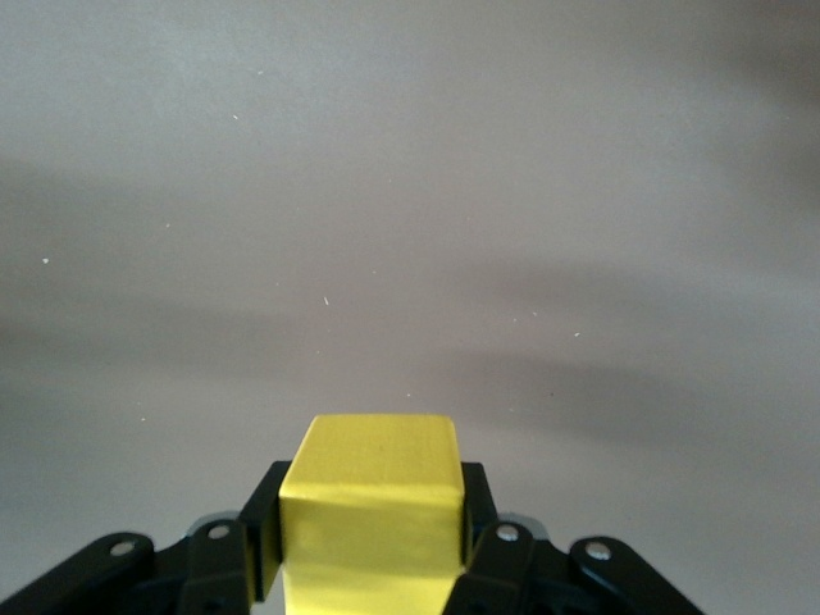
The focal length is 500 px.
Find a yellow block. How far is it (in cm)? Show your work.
Pixel: (372, 493)
Opposite edges: (281, 514), (461, 514)
Span in pixels = 461 − 281 = 180 px
Actual span ≈ 4.9 cm
Distance = focal length × actual span / span in pixels = 500 × 4.9 / 180 = 13.6 cm
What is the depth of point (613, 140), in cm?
33.3
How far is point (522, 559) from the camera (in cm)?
10.5
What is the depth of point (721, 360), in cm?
37.5
